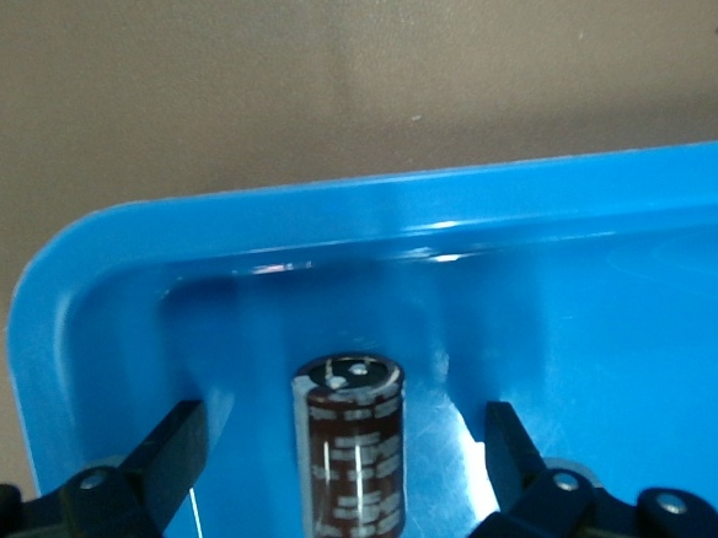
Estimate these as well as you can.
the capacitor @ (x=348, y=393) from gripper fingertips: 4.5 cm.
